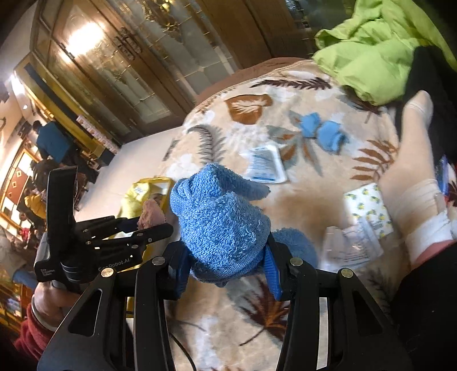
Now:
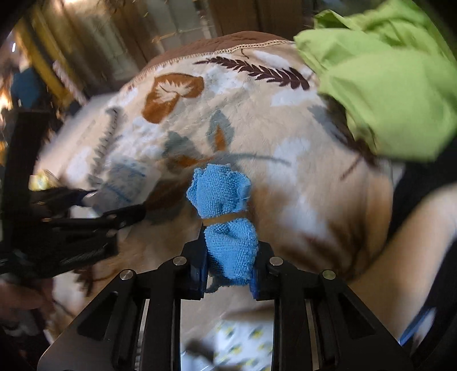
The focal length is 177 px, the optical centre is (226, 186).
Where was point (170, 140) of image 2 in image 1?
[270, 130]
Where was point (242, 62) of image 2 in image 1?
[284, 80]
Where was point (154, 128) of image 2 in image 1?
[253, 126]
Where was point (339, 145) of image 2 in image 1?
[358, 110]
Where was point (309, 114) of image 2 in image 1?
[338, 100]
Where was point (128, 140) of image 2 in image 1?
[233, 138]
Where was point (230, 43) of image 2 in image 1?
[267, 69]
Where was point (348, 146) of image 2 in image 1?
[362, 109]
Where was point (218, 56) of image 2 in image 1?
[264, 79]
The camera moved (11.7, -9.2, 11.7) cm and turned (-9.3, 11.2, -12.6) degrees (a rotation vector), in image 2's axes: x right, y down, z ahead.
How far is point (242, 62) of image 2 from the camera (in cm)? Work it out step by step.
In image 1: (284, 80)
Lens distortion: too large to triangulate
Depth by eye ≈ 25.5 cm
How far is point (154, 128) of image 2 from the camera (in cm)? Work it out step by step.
In image 1: (253, 126)
Lens distortion: too large to triangulate
Depth by eye ≈ 21.3 cm
